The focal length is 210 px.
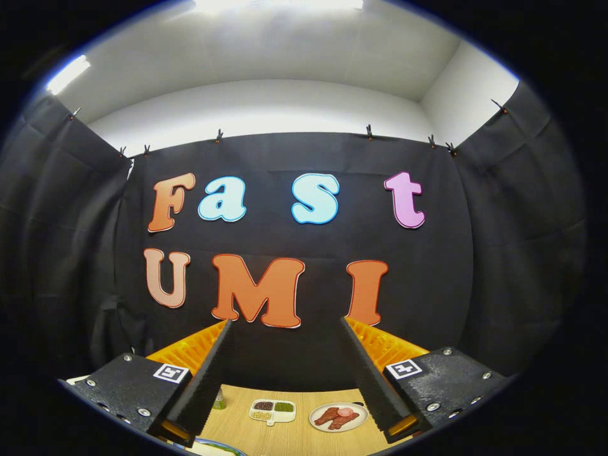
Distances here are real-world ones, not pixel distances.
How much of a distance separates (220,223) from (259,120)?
1061mm

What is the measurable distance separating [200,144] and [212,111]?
669mm

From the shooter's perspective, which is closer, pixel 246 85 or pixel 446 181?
pixel 446 181

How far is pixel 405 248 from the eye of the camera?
0.796 m

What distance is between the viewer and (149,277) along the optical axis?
839 mm

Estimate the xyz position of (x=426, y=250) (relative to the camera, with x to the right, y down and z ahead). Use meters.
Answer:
(0.536, 0.105, 0.790)

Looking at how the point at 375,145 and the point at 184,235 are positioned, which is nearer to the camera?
the point at 184,235

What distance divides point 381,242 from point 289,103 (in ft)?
4.851

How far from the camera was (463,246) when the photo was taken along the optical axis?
788mm

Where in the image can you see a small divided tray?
(272,410)

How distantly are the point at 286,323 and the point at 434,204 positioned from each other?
0.900 meters

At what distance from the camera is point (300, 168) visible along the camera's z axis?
923mm

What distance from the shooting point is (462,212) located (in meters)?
0.842

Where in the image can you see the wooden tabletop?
[293, 437]

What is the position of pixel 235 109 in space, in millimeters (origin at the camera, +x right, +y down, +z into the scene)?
(-540, -1136, 1394)

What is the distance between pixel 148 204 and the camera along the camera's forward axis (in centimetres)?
95.4

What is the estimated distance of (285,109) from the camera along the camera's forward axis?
1.421 m

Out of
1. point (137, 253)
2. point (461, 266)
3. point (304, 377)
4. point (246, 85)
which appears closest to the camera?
point (304, 377)

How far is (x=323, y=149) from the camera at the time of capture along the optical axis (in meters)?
0.960
